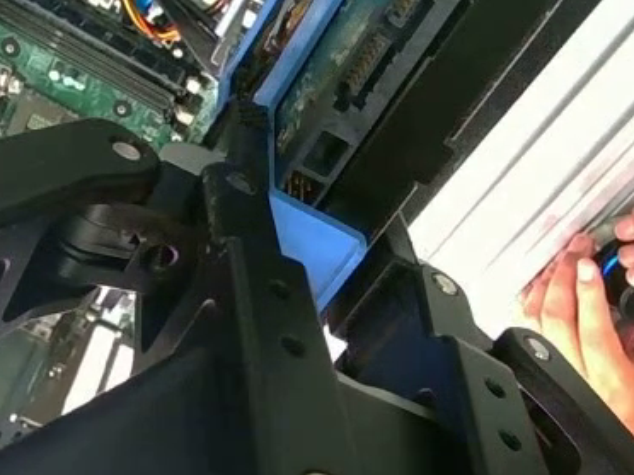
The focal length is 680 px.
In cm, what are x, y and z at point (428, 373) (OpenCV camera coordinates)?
(1.6, 2.0, 10.4)

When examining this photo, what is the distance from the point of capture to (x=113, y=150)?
10.4cm

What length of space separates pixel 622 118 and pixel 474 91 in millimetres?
366

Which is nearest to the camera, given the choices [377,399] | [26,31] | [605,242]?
[377,399]

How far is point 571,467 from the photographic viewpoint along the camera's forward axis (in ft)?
0.350

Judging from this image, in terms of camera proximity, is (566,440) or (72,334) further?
(72,334)

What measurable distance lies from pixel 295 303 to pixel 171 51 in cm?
33.1

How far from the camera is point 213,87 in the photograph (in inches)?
15.79

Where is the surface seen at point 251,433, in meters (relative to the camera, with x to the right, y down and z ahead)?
(-0.007, 0.019, 0.067)

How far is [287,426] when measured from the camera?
6.9cm

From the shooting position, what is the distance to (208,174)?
4.50 inches

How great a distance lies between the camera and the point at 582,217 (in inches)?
19.03

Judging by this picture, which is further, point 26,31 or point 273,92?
point 26,31

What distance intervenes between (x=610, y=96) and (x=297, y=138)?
14.27 inches

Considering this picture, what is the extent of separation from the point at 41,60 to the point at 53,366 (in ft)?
0.667

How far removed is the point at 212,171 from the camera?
11.6cm

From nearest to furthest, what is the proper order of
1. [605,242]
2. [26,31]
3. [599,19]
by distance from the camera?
[26,31], [599,19], [605,242]

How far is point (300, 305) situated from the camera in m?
0.089

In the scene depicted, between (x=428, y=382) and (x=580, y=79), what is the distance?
0.378m

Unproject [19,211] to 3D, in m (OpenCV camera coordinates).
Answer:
(-0.038, -0.003, 0.083)

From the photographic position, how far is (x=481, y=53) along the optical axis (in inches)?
4.69
